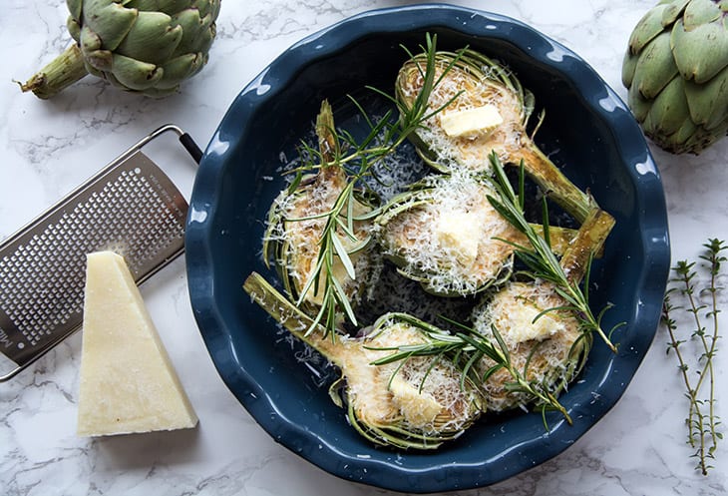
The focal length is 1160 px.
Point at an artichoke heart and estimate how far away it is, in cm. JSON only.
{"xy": [386, 387], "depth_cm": 62.9}
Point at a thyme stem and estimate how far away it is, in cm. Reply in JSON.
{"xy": [706, 342], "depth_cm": 68.0}
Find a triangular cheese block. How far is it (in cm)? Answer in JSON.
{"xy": [124, 359], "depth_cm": 67.7}
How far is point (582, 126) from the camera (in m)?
0.656
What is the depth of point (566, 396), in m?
0.635
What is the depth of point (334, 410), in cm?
66.5
